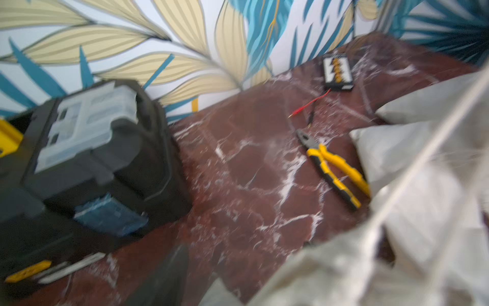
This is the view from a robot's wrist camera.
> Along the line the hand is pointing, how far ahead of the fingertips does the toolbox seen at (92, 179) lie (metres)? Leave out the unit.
0.088
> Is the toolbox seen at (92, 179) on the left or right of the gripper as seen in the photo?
left
